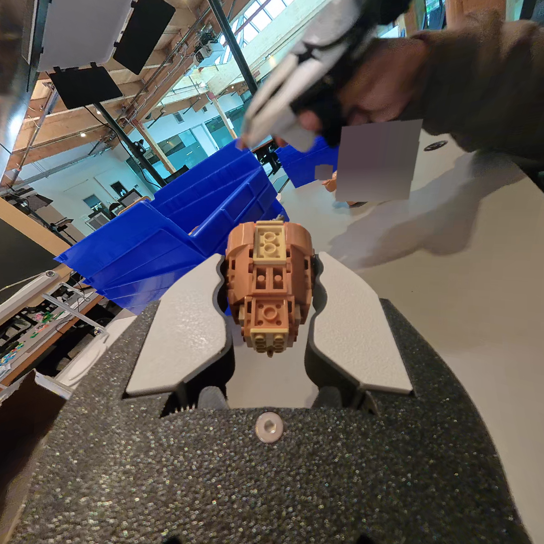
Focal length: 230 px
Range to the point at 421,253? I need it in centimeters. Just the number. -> 23.9
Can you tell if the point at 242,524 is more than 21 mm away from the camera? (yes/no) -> Yes
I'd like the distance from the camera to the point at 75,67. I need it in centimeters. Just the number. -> 59.2
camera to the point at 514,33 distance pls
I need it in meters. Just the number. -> 0.199
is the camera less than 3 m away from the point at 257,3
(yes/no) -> No
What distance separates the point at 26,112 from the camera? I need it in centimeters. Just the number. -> 280.3
